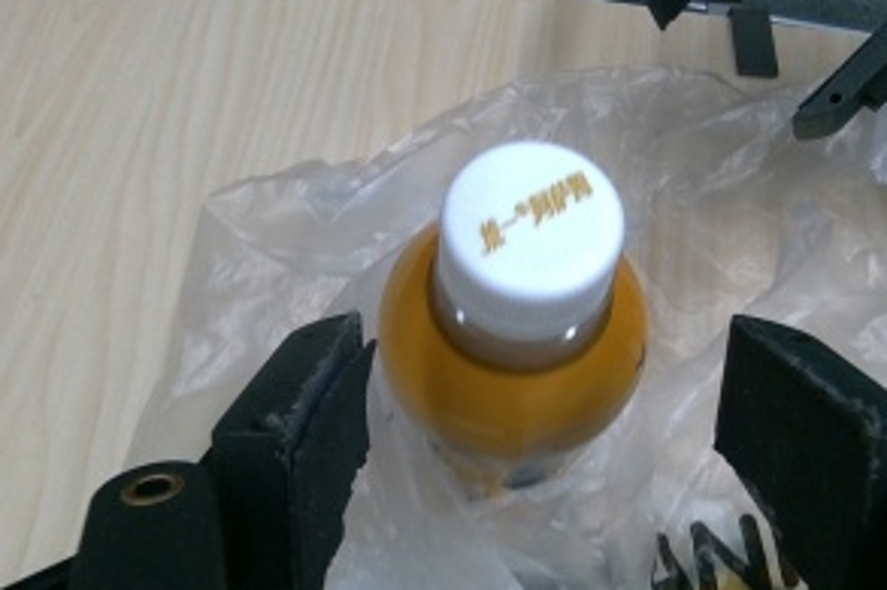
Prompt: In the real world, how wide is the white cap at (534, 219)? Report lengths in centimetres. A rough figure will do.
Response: 3 cm

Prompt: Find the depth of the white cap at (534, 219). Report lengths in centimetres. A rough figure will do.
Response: 10 cm

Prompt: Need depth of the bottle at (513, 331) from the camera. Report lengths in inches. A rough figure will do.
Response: 4 in

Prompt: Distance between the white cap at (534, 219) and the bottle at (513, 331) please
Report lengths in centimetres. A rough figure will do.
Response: 2 cm

